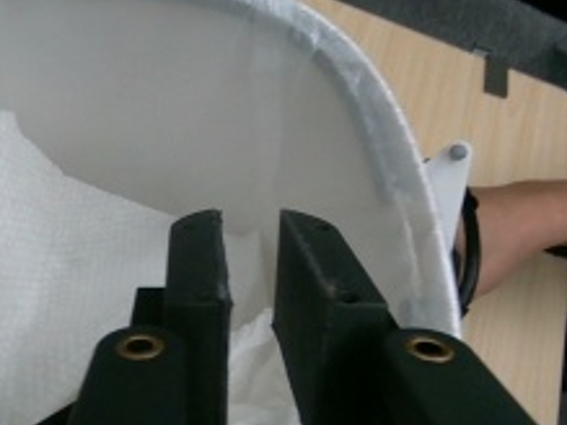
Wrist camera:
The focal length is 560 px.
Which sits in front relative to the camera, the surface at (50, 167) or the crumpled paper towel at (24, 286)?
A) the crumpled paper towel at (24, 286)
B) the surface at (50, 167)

A

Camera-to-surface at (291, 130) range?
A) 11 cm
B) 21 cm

B

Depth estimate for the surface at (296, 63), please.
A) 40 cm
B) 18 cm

B

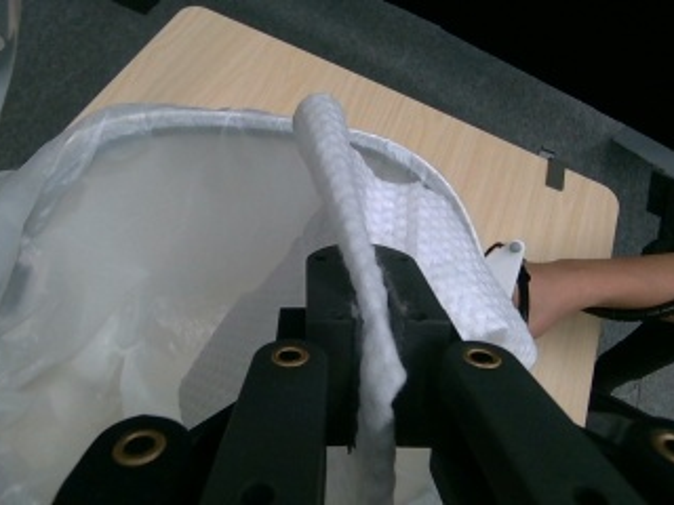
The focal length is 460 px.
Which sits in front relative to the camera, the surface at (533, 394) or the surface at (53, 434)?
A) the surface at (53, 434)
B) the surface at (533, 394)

B

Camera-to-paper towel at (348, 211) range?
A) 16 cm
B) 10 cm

B

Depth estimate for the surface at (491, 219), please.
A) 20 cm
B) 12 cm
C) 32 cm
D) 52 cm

D

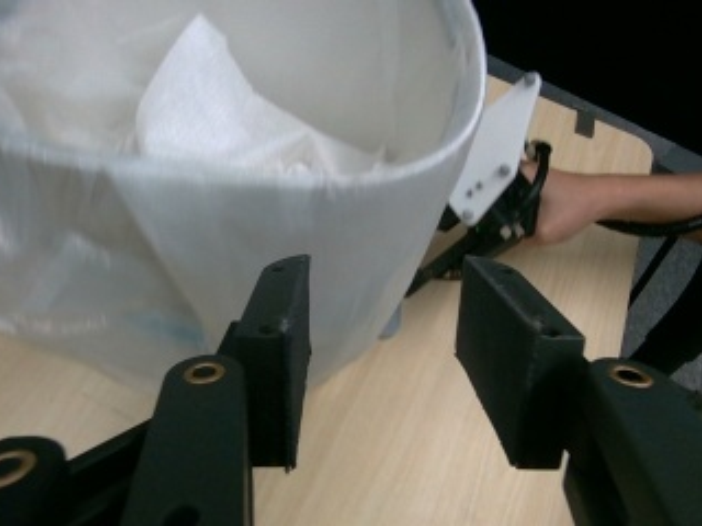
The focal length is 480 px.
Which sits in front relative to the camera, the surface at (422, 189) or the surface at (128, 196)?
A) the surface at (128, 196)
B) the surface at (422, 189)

A

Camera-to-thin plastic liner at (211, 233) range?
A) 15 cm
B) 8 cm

A

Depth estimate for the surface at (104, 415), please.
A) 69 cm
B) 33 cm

B

